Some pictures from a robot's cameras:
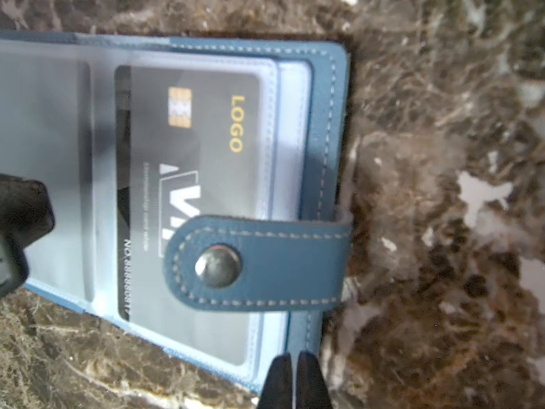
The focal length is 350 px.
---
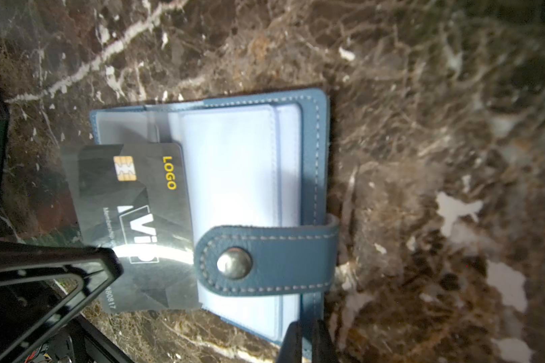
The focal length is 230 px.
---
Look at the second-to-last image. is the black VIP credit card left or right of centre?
Left.

